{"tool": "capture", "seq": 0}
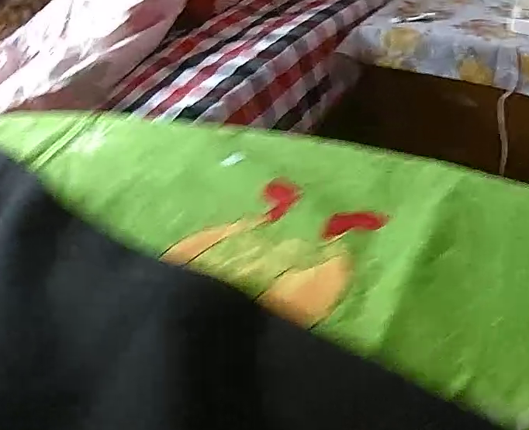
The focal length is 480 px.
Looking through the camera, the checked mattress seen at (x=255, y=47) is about 988 mm away.
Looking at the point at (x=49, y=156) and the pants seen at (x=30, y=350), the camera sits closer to the pants seen at (x=30, y=350).
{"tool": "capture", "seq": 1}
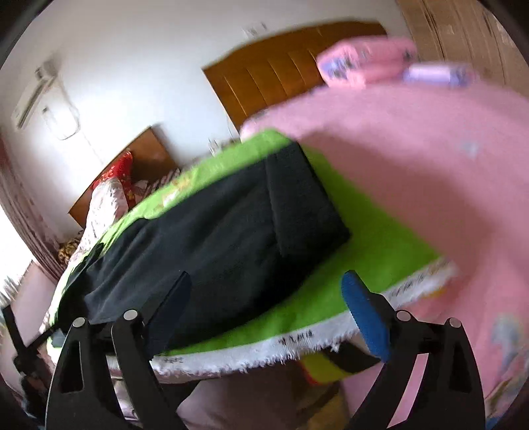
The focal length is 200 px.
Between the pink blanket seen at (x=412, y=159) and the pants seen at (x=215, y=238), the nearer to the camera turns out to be the pants.
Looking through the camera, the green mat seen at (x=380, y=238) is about 148 mm away.
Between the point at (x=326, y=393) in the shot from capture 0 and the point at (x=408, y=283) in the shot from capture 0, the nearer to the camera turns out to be the point at (x=326, y=393) in the shot from capture 0.
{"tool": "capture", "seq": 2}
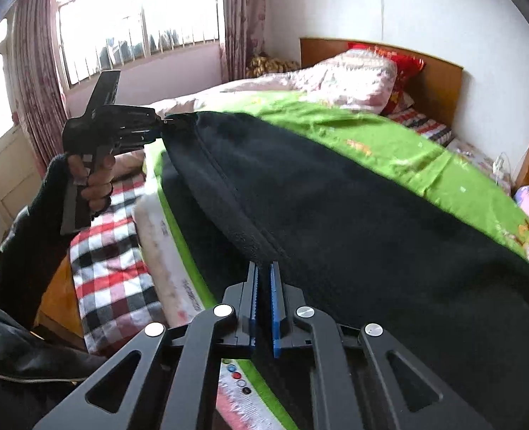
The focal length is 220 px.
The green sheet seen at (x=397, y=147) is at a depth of 341 mm.
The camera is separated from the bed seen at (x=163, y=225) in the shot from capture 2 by 220 mm.
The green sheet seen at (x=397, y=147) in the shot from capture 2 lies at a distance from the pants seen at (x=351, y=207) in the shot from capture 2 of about 244 mm.
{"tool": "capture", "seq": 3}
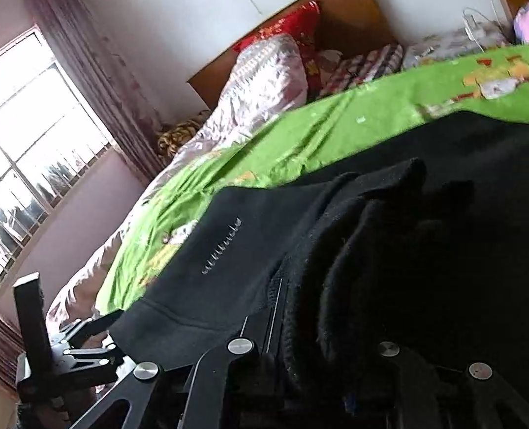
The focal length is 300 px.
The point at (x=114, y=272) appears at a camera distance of 610 mm.
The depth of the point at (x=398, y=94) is 385 mm.
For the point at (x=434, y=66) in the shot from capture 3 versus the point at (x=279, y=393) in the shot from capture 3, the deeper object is the point at (x=434, y=66) in the shot from capture 3.
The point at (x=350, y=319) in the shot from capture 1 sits 113 mm from the camera.
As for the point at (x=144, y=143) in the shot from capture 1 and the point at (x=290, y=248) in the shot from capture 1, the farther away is the point at (x=144, y=143) in the shot from capture 1.
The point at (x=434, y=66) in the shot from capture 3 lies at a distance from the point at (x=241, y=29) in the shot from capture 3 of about 1650 mm.
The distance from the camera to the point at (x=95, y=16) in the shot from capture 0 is 1129 mm.
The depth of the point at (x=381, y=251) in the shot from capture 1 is 139 mm.
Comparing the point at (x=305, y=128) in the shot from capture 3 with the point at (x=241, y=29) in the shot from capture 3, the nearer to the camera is the point at (x=305, y=128) in the shot from capture 3.
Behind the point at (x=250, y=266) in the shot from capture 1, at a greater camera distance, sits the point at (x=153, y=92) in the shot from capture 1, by 1081 mm.
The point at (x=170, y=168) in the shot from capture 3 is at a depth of 1454 mm.
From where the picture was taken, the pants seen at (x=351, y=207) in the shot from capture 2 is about 205 mm away.
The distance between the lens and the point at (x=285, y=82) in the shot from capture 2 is 1229 mm.
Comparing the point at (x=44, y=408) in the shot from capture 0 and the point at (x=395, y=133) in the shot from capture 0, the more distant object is the point at (x=395, y=133) in the shot from capture 0.
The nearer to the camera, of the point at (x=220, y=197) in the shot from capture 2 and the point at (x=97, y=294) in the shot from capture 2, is the point at (x=220, y=197) in the shot from capture 2.
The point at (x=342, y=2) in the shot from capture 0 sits 1116 mm from the camera.
